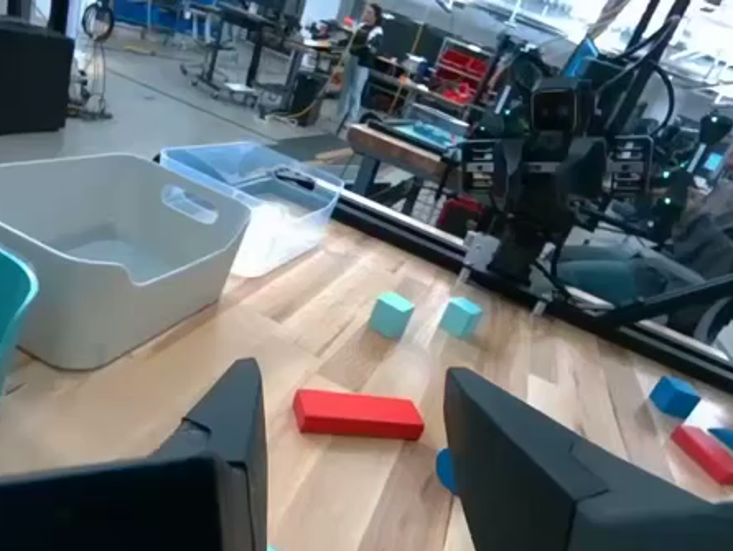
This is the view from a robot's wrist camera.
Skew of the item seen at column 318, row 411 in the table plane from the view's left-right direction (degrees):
16 degrees
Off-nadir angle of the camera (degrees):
68 degrees
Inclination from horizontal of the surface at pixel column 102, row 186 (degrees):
86 degrees
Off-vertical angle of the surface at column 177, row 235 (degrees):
9 degrees
